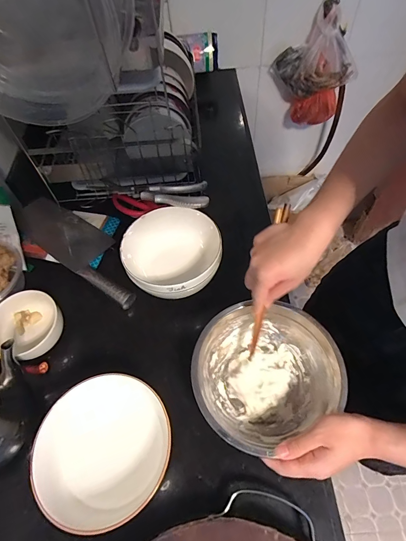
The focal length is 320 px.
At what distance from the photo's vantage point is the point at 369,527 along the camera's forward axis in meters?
0.982

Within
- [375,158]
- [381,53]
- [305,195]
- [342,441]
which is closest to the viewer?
[342,441]

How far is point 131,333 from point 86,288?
0.397 ft

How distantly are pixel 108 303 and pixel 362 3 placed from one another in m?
0.987

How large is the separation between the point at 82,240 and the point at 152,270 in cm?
17.6

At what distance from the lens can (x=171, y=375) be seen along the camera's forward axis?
1.635ft

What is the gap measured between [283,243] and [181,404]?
0.279 m

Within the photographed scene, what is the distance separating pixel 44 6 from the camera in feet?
1.096

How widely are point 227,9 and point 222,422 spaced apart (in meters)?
1.373

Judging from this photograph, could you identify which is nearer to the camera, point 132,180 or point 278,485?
point 278,485

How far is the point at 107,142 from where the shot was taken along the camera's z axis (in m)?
0.540

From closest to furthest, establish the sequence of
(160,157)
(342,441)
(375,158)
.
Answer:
(342,441) → (375,158) → (160,157)

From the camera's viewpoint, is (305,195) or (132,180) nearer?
(132,180)

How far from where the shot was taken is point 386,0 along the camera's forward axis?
81.5cm

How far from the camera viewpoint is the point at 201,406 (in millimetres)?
402

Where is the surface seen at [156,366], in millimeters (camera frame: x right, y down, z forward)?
(-74, 151, 503)

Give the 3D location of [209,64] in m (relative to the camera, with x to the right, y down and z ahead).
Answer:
(0.018, -0.547, 0.829)

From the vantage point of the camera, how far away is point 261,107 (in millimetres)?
1062

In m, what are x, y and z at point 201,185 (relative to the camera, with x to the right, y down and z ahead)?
(-0.003, -0.166, 0.614)

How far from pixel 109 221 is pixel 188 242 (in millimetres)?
193

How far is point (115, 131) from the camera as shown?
522 millimetres

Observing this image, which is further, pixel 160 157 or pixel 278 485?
pixel 160 157

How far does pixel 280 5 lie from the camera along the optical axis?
0.806 metres
